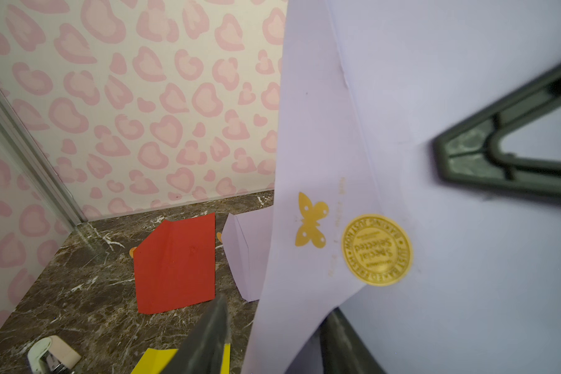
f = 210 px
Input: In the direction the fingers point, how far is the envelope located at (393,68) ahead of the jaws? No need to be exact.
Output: 0.03 m
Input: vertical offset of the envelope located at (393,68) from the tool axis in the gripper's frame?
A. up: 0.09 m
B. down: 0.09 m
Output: A
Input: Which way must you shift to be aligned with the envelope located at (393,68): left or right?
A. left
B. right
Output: B
